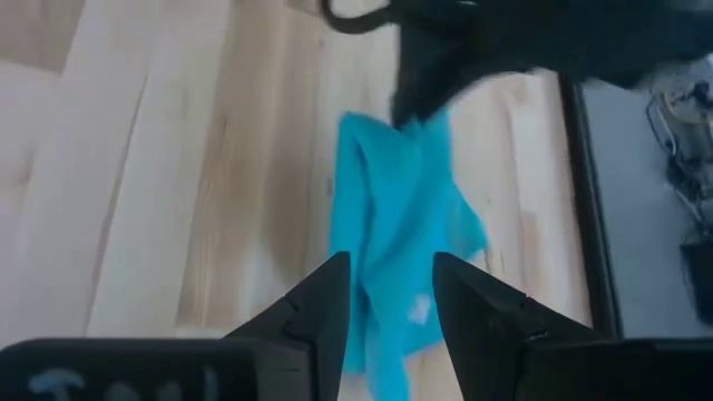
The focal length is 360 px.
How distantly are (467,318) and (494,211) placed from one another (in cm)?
30.0

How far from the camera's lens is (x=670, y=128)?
100.04 inches

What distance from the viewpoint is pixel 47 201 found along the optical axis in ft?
0.666

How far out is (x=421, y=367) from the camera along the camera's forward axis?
0.922 feet

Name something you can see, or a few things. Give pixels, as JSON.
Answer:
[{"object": "towel", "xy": [407, 206]}]

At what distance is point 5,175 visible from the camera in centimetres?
19.8

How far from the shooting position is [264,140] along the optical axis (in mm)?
270

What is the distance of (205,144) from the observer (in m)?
0.250

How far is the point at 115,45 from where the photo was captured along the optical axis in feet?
0.787

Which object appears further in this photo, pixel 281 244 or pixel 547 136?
pixel 547 136

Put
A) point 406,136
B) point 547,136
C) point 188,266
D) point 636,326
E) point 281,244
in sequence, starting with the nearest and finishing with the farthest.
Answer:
1. point 406,136
2. point 188,266
3. point 281,244
4. point 547,136
5. point 636,326

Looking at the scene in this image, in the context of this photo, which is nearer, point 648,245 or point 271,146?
point 271,146

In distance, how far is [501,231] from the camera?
35.7cm

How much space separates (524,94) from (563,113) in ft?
0.230

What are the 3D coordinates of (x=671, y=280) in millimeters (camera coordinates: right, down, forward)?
(1811, 449, 2067)

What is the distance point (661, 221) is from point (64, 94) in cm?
283.7

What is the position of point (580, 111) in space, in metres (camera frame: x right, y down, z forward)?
(0.276, -0.112, 0.444)

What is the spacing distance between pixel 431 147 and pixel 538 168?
253 mm
